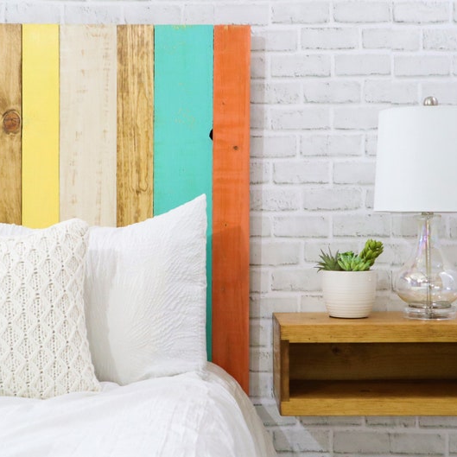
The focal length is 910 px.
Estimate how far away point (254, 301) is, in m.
2.422
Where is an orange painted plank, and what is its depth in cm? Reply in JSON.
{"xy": [232, 199], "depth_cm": 236.7}
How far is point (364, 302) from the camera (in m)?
2.245
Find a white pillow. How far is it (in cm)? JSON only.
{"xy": [130, 288], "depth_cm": 208.2}
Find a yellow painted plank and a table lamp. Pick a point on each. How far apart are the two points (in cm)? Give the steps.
Yellow painted plank: at (41, 124), depth ≈ 237.2 cm
Table lamp: at (430, 188), depth ≈ 215.8 cm
Gap across the image ≈ 97.4 cm
Depth gap = 237.2 − 215.8 = 21.4 cm
Distance = √(gap across the image² + depth gap²) = √(97.4² + 21.4²) = 99.7 cm
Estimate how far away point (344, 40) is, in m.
2.421
